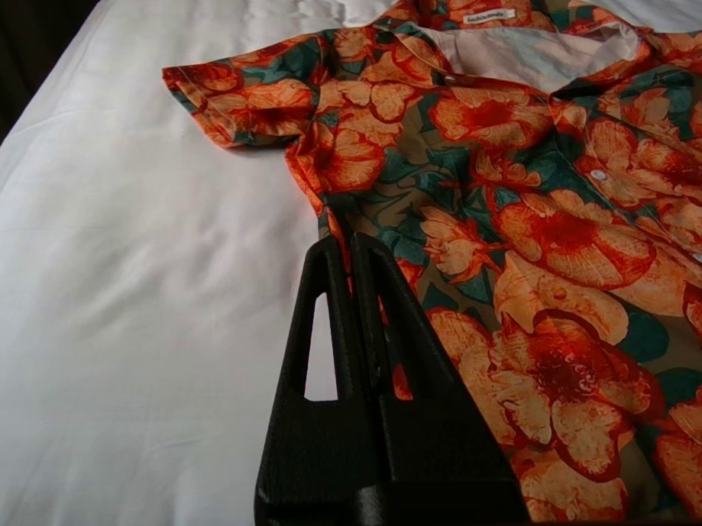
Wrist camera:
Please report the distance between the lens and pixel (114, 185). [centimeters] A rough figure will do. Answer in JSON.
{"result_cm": 38}
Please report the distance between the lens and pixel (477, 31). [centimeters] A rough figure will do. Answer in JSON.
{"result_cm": 64}
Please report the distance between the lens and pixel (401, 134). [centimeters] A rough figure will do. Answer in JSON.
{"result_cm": 47}
